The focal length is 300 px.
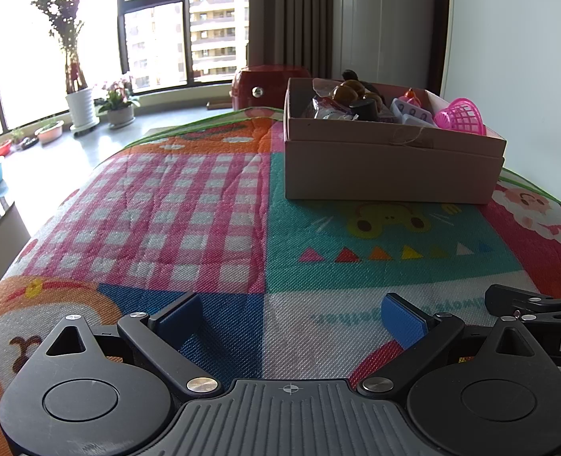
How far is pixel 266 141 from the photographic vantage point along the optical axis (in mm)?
355

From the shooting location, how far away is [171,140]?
362mm

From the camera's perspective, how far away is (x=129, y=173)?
28.4cm

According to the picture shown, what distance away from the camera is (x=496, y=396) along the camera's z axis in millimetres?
47

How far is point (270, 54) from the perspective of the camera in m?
1.02

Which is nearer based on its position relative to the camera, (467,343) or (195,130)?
(467,343)

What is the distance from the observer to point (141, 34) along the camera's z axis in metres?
2.29

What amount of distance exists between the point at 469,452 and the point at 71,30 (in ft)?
10.92

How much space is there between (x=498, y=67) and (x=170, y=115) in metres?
2.59

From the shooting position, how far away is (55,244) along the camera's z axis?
19.6 centimetres

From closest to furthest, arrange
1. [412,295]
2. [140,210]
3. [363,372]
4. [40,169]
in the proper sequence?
[363,372] < [412,295] < [140,210] < [40,169]

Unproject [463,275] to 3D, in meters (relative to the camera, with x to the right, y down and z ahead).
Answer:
(0.123, 0.033, 0.175)

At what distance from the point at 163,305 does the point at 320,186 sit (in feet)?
0.49

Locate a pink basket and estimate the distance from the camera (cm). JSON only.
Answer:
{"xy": [462, 116], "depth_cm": 25.6}

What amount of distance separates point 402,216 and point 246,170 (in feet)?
0.51

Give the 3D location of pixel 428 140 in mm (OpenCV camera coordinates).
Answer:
(117, -70, 211)

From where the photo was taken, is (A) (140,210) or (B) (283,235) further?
(A) (140,210)

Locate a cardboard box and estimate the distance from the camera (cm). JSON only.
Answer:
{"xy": [389, 171], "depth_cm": 22.9}

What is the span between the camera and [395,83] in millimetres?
841

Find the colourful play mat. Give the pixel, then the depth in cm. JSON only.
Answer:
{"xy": [193, 211], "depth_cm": 23.6}

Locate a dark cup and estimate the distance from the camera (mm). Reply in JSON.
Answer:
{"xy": [364, 108], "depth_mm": 238}

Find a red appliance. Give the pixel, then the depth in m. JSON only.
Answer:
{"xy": [265, 84], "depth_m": 0.793}
